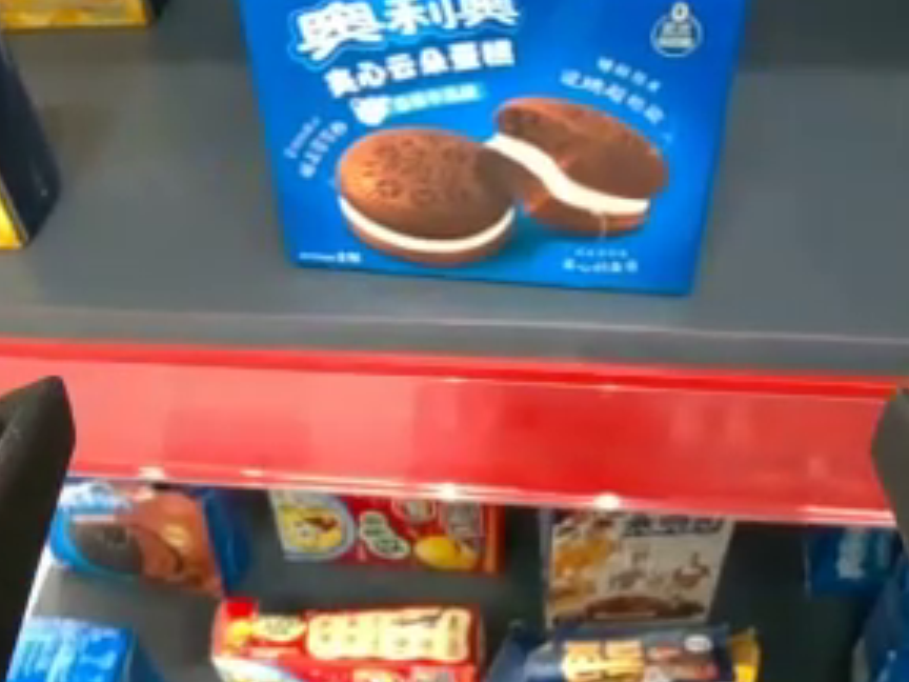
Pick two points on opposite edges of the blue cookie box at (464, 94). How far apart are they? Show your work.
Physical size: about 10.8 cm
Edges: (257, 94), (727, 94)
Apparent size = 727 - 257 = 470 px
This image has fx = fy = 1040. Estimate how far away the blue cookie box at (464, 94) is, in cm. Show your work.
Depth = focal length * physical size / apparent size = 1040 * 10.8 / 470 = 23.9 cm
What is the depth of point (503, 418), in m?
0.273
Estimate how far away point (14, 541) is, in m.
0.107
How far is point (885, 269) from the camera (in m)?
0.271
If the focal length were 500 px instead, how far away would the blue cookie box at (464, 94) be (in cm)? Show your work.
Depth = focal length * physical size / apparent size = 500 * 10.8 / 470 = 11.5 cm
